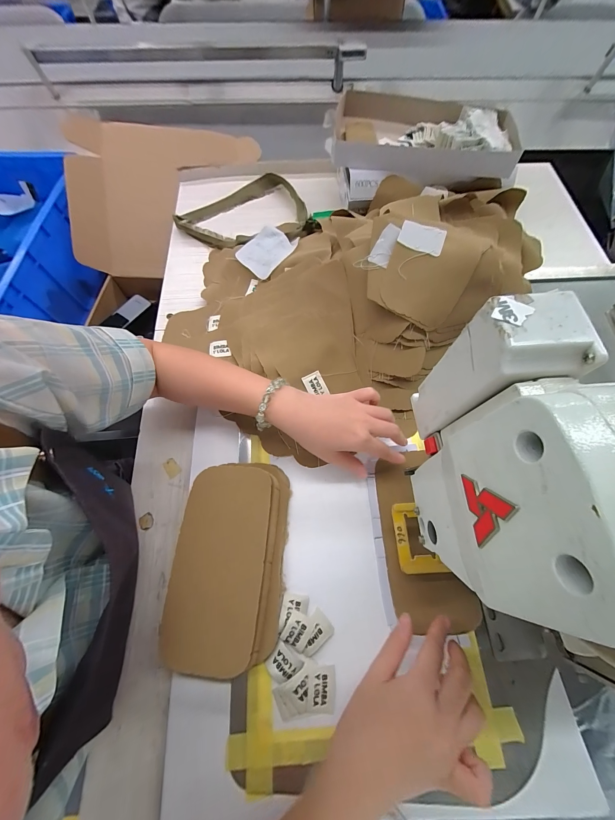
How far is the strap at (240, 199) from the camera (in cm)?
54.6
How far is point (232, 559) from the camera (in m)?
0.287
